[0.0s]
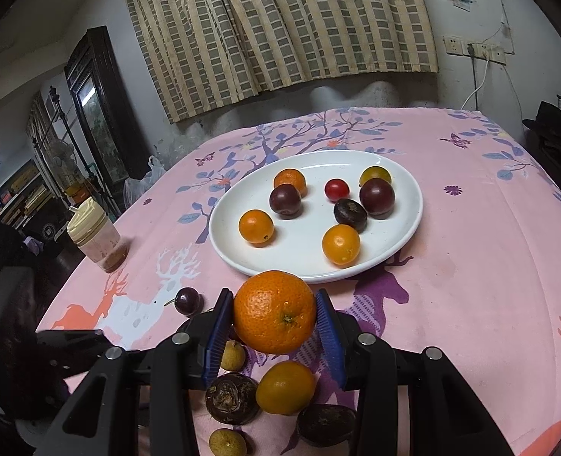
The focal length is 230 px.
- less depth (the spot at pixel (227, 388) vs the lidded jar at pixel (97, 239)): spot at pixel (227, 388)
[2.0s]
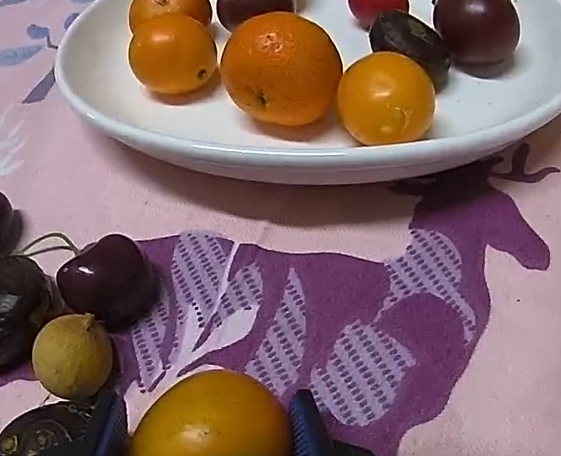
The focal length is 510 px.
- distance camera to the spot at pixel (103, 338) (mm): 137
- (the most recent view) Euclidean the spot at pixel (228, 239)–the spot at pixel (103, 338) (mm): 54
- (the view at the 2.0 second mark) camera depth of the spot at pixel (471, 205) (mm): 168
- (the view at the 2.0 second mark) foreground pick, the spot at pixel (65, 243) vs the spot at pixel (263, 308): spot at pixel (263, 308)
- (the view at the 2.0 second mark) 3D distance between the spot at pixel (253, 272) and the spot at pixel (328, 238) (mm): 27
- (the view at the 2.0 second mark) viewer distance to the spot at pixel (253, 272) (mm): 161
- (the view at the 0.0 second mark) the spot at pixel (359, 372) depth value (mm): 63
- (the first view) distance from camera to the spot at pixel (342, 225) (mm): 204
